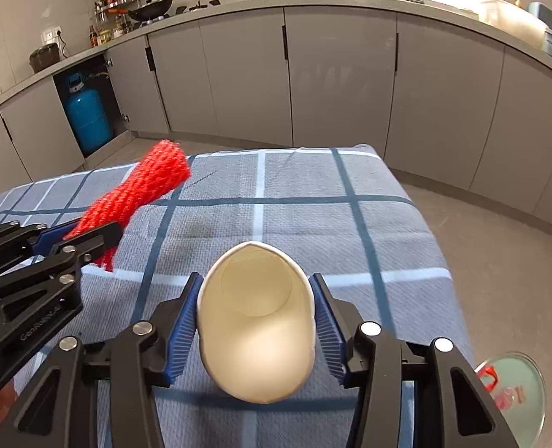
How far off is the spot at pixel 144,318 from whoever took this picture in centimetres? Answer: around 19.5 centimeters
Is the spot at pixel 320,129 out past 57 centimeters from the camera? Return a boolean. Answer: true
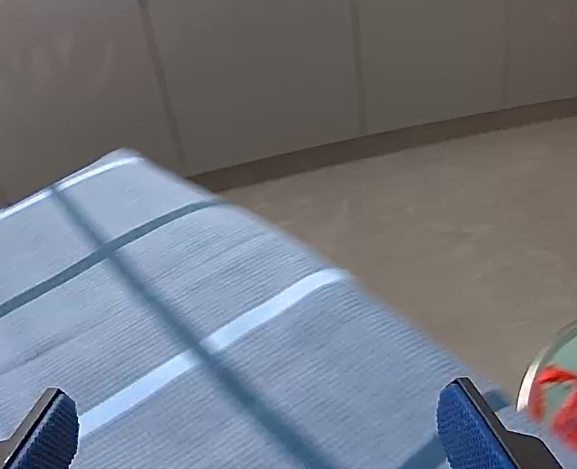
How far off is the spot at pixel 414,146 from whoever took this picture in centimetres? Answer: around 128.2 centimeters
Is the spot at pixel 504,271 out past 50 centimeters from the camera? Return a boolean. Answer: true
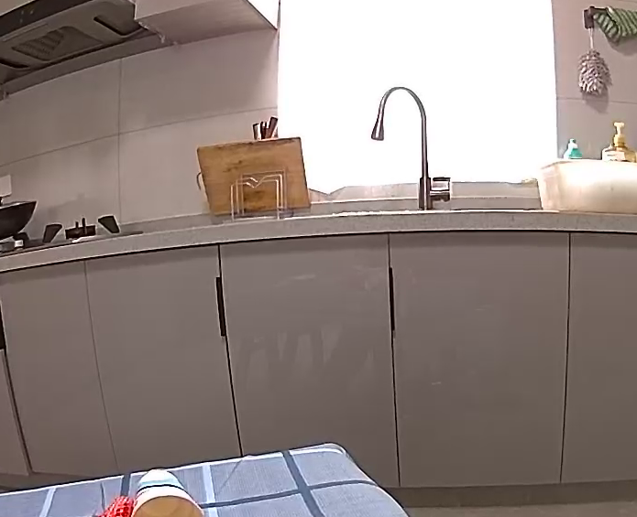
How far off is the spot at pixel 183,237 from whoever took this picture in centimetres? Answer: around 142.2 centimeters
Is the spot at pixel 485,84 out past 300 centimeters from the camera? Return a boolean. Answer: false
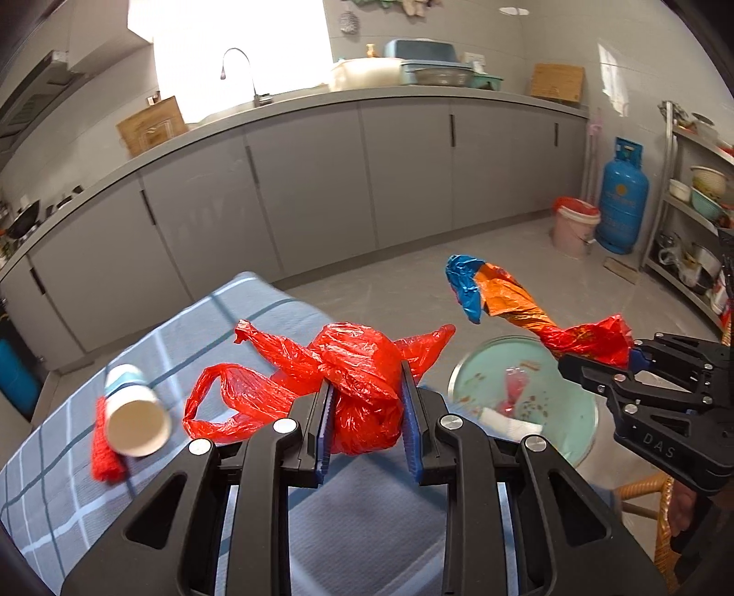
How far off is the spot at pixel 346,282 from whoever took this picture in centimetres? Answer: around 121.7 centimeters
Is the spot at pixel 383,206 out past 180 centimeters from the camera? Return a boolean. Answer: false
